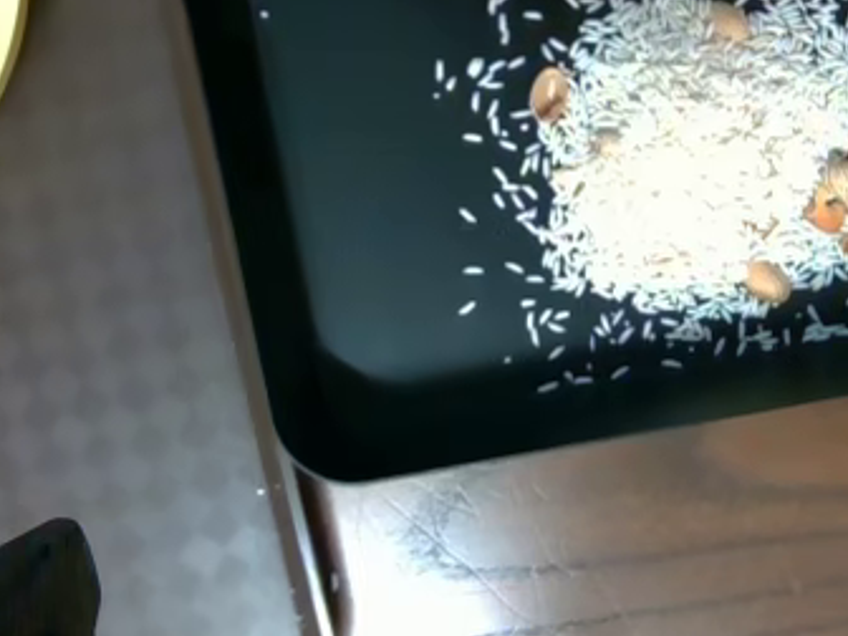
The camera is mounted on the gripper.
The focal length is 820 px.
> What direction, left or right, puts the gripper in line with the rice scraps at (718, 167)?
Right.
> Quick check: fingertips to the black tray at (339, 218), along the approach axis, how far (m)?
About 0.196 m.
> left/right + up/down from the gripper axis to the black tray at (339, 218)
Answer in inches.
2.0 in left, 1.0 in down.
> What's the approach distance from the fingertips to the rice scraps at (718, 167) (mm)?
About 196 mm.
